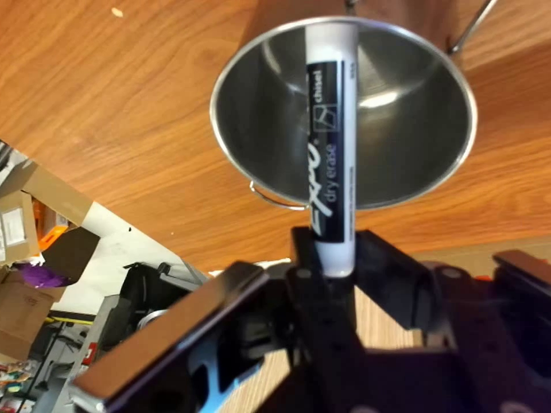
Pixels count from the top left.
Prompt: Length of the straight line joining the marker at [333, 149] and point [140, 189]? (Unit: millimeters)
Response: 266 millimetres

Prompt: Could you check which is nearer to the camera, point [389, 57] or the marker at [333, 149]?
Response: The marker at [333, 149], I think.

Prompt: Depth of point [140, 189] from the viewer? (Unit: millimeters)
Response: Looks like 367 millimetres.

Prompt: Work out how far point [469, 269] is from point [223, 198]. (Unit: millimeters)
Response: Roughly 198 millimetres.

Prompt: Of the two, point [397, 26] and point [358, 279], which one is farther back?
Response: The more distant is point [358, 279].

Prompt: Point [389, 57] is how far from point [358, 279]? (Unit: millimeters)
Response: I'd say 109 millimetres.

